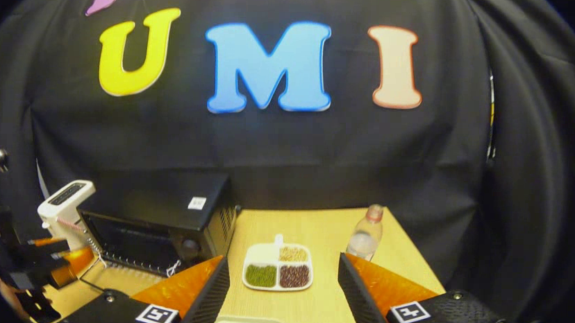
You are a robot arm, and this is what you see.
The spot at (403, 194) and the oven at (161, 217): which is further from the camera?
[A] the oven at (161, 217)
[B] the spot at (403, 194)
B
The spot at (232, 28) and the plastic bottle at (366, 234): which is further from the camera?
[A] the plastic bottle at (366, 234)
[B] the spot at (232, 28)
B
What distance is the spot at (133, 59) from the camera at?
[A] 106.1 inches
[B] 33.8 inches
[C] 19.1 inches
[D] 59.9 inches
C
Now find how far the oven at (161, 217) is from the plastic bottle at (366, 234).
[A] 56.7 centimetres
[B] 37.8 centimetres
B
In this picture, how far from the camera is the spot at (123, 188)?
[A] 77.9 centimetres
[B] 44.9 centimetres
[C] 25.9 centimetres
B
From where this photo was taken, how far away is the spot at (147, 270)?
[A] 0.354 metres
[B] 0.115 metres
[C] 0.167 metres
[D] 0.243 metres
A
